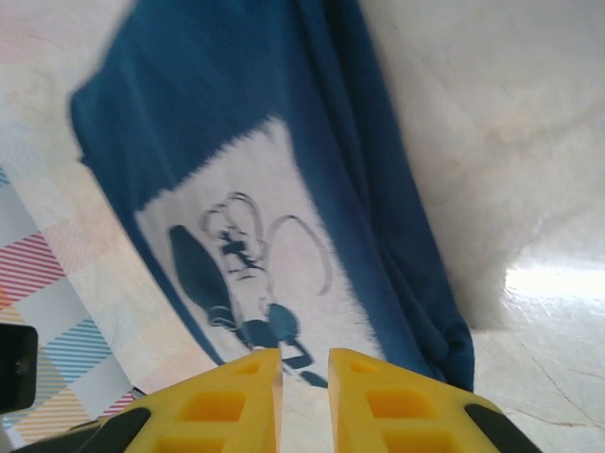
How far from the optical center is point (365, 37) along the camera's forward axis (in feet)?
0.419

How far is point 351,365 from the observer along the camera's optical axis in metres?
0.079

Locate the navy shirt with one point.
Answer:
[283,142]

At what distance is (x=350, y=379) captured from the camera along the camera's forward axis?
0.237 ft

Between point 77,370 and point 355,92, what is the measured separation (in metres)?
0.731

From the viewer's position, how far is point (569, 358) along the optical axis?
0.140 meters

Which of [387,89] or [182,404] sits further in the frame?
[387,89]

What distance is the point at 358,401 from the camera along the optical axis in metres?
0.065

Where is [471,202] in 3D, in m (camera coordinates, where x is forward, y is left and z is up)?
(0.136, -0.064, 0.009)

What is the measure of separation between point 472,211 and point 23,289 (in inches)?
27.44

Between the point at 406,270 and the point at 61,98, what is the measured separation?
311 millimetres

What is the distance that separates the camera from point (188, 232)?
223 mm

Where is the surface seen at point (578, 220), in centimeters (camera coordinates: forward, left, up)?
(11.7, -8.9, 0.2)

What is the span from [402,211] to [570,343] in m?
0.080

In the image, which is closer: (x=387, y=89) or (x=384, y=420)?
(x=384, y=420)

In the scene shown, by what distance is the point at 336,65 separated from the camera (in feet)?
0.399

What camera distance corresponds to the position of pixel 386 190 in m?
0.137
